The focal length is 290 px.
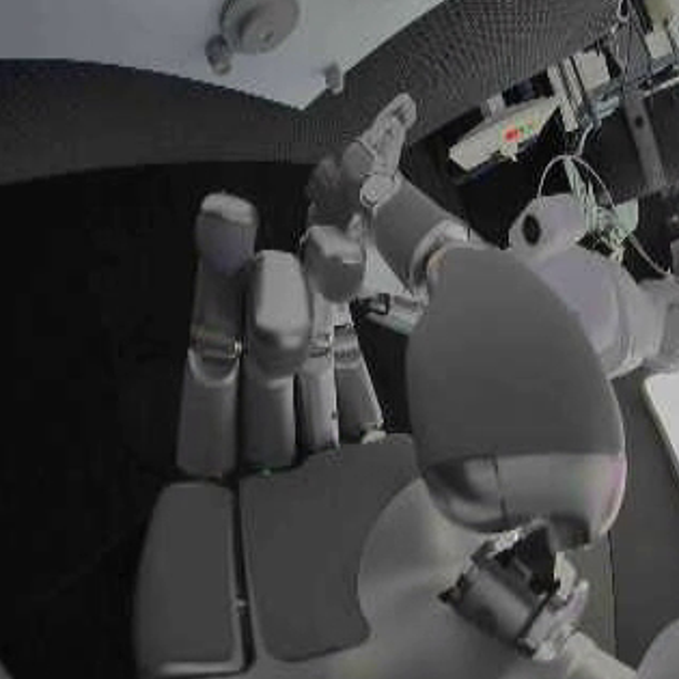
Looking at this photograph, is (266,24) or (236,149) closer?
(266,24)

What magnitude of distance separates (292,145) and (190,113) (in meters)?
0.19

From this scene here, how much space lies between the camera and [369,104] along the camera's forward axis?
357 millimetres

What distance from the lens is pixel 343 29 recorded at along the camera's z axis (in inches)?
7.68

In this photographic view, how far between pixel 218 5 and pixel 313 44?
0.10m

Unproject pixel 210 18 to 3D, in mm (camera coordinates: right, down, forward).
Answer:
(-96, -164, 136)

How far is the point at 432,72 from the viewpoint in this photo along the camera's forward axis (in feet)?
1.04

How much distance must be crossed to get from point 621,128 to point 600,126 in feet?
0.39

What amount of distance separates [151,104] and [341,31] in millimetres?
175

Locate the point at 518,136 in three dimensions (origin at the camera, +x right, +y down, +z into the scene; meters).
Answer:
(1.011, -0.901, 1.267)

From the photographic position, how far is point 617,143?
0.64 meters

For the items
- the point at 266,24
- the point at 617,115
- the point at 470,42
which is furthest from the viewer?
the point at 617,115

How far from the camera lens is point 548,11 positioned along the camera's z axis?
0.21m

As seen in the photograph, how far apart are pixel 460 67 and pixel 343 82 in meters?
0.20

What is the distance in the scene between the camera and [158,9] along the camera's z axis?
0.364 feet

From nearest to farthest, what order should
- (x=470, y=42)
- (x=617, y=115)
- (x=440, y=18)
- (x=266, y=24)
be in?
(x=266, y=24), (x=440, y=18), (x=470, y=42), (x=617, y=115)

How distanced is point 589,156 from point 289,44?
124.5 centimetres

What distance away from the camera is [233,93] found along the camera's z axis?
0.750ft

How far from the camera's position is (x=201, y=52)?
16.0 cm

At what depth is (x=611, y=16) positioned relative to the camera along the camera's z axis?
20.3 centimetres

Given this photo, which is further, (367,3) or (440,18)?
(440,18)

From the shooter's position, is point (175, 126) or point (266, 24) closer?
point (266, 24)

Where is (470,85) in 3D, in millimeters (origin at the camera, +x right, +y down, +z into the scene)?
(225, -353, 389)
